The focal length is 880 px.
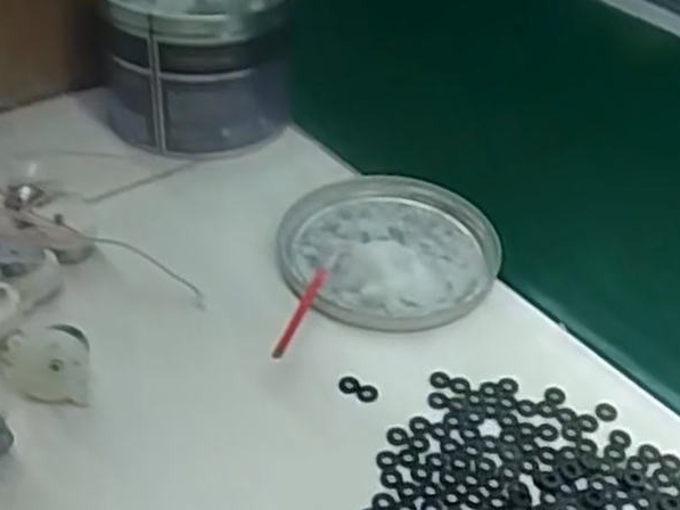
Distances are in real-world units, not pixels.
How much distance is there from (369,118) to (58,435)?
55.1cm

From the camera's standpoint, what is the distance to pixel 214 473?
0.41 metres

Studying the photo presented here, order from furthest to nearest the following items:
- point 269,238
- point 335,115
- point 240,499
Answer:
1. point 335,115
2. point 269,238
3. point 240,499

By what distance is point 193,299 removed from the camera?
487 mm

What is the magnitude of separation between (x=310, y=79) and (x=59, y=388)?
0.46m

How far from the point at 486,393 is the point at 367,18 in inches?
11.96

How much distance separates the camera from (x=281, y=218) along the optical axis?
532 millimetres

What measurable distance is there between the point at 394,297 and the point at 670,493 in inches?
6.80

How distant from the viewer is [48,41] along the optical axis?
0.58m

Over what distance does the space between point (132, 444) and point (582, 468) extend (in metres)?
0.21

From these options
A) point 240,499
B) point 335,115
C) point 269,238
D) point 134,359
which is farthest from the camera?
point 335,115

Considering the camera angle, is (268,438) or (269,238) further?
(269,238)

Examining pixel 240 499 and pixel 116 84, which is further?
pixel 116 84

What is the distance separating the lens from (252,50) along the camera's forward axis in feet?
1.80

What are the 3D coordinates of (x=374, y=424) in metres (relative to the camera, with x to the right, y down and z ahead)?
(0.017, 0.082, 0.426)

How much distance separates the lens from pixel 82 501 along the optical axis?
39.1 cm

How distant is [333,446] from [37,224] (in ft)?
0.67

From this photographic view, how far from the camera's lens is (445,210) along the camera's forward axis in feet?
1.83

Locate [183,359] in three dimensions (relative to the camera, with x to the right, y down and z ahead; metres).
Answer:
(-0.082, 0.055, 0.466)

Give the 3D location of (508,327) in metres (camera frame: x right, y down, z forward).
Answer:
(0.093, 0.040, 0.481)

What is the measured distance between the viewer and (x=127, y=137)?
579mm

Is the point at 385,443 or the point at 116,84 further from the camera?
the point at 116,84

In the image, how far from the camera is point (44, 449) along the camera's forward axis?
1.342 feet
